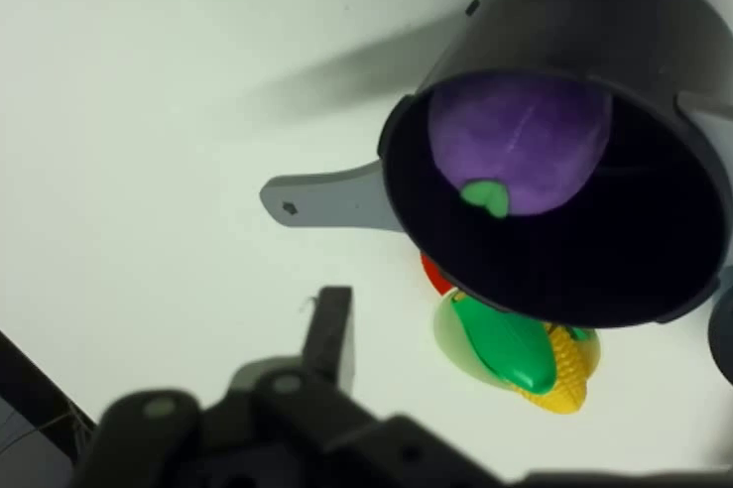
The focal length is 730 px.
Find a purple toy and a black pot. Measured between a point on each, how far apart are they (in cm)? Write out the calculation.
Purple toy: pixel (519, 125), depth ≈ 22.6 cm
Black pot: pixel (598, 264), depth ≈ 27.2 cm
Offset in the image plane ≈ 5.9 cm
Depth offset = 27.2 - 22.6 = 4.6 cm
Distance = sqrt(offset in the image plane^2 + depth offset^2) = sqrt(5.9^2 + 4.6^2) = 7.5 cm
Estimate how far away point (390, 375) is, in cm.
47.0
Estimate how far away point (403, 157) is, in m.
0.252
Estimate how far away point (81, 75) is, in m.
0.397
